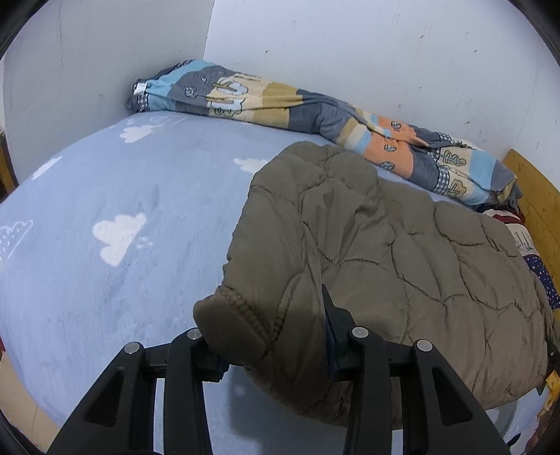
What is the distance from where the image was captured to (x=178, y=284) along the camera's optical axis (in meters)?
0.224

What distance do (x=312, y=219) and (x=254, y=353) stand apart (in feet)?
0.321

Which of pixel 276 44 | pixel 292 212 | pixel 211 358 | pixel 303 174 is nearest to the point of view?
pixel 211 358

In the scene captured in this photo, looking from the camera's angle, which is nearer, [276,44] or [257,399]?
[257,399]

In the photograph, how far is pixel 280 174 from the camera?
170 millimetres

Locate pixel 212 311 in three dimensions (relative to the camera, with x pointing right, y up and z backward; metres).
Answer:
(-0.025, -0.031, -0.075)

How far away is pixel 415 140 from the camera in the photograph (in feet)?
2.141

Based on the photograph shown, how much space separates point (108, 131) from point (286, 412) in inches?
30.51

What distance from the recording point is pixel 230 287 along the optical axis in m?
0.084

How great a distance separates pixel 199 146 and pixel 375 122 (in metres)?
0.595

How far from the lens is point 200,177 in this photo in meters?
0.380

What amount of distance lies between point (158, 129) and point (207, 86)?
0.786ft

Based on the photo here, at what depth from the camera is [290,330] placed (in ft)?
0.282

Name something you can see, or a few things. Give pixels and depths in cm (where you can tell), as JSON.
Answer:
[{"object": "blue bed sheet", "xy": [119, 195], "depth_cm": 30.3}, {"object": "olive quilted padded jacket", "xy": [386, 245]}, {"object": "rolled patchwork quilt", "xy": [315, 113], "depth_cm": 61.7}]

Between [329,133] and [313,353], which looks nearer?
[313,353]

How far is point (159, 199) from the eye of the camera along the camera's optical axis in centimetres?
31.8

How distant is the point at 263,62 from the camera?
887mm

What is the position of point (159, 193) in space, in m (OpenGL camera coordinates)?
(-0.202, 0.058, -0.328)
